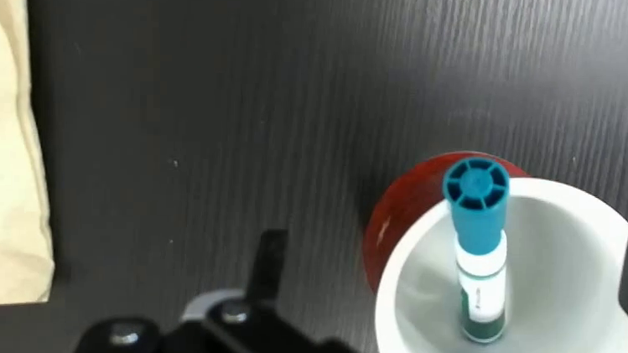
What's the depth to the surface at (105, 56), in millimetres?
281 millimetres.

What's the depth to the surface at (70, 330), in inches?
11.8 inches.

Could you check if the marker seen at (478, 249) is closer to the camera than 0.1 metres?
Nope.

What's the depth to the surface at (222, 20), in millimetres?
278 millimetres.

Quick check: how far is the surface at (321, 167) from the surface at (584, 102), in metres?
0.124 metres.

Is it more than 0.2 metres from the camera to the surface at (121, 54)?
Yep.

